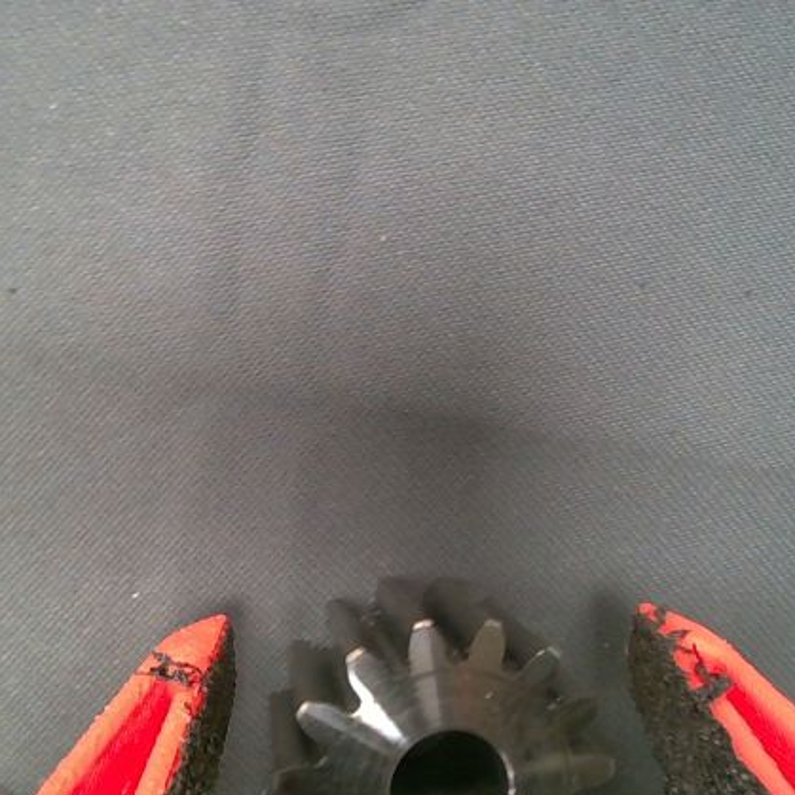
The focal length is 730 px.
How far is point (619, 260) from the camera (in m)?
0.122
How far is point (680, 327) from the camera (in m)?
0.124
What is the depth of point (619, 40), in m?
0.119
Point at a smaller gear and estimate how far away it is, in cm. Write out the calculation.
Location: (439, 771)
Endpoints: (274, 744), (581, 744)
Apparent size = 581 − 274 = 307 px
Actual size ≈ 4.0 cm
Distance from the camera = focal length × actual size ÷ apparent size = 730 × 4.0 ÷ 307 = 9.5 cm
